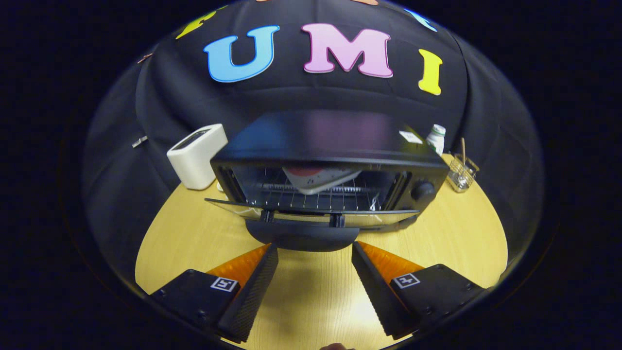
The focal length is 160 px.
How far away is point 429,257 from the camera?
21.5cm

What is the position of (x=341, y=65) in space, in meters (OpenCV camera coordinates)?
(0.109, -0.538, 0.472)

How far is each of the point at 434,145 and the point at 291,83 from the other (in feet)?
1.894

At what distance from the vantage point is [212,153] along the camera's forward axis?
1.352 feet

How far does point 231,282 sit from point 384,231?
28.6 centimetres

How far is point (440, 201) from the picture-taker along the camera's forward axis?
0.331m

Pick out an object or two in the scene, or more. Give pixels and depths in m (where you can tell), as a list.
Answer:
- counter (194, 238): 0.258 m
- toaster oven (330, 161): 0.163 m
- handle (303, 238)

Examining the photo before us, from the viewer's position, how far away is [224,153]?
18.4 cm

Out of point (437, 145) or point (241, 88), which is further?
point (241, 88)

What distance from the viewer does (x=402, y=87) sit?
1.723 feet

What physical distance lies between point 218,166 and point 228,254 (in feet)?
0.637

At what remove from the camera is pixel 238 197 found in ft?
0.760

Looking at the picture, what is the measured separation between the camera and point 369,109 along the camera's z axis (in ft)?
2.026

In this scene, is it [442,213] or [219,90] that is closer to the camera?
[442,213]

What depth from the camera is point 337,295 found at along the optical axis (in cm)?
18.4

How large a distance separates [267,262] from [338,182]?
222 millimetres

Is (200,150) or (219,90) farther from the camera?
(219,90)

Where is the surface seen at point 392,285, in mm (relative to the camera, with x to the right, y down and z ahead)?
(45, 69, 64)
